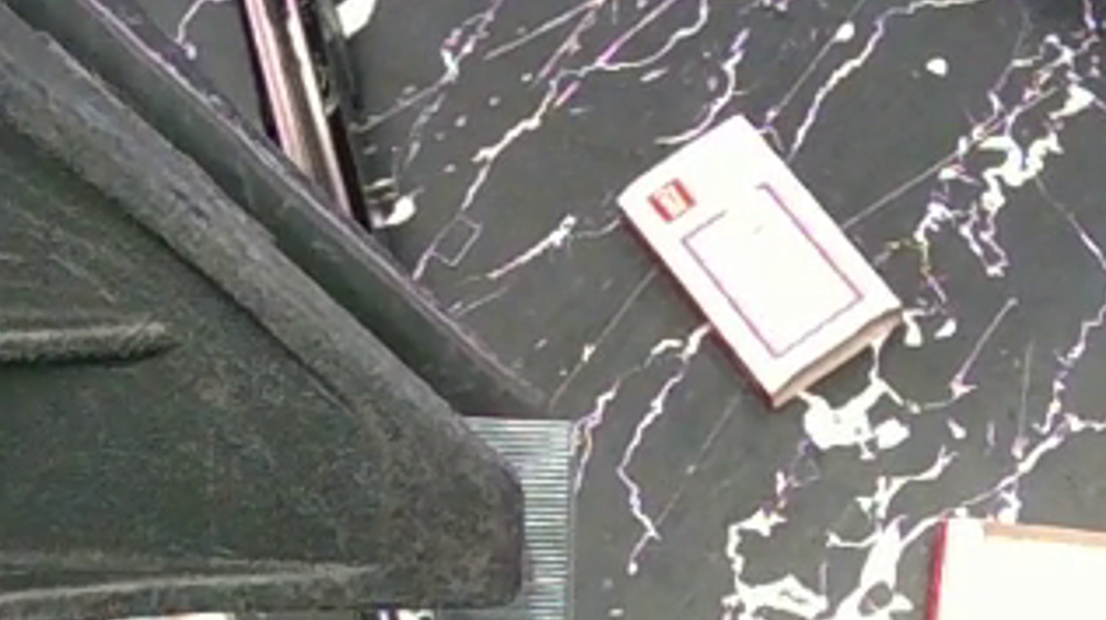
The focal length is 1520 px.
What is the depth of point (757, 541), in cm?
36.4
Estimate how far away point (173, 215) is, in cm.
11.8
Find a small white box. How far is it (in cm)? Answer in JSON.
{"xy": [768, 267], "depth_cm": 37.4}
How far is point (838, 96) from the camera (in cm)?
39.8
